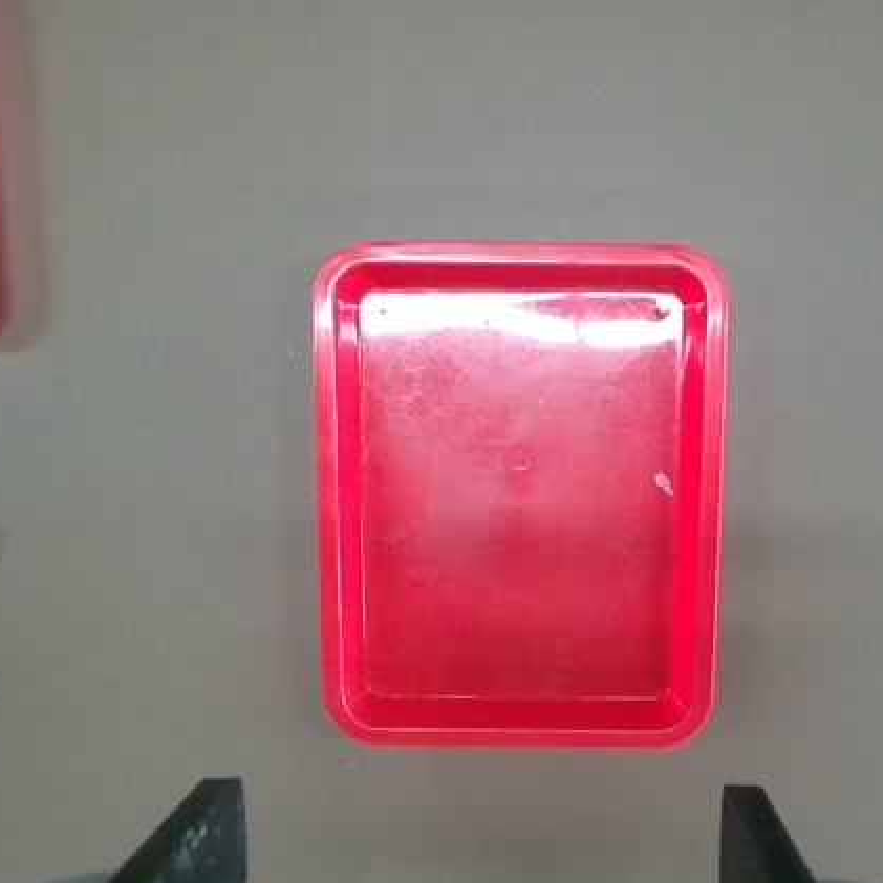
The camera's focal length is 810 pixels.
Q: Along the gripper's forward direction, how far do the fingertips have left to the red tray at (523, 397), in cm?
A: 40cm
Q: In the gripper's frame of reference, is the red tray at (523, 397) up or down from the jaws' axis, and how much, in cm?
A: up by 9cm
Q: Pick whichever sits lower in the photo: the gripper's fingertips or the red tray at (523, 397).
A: the gripper's fingertips
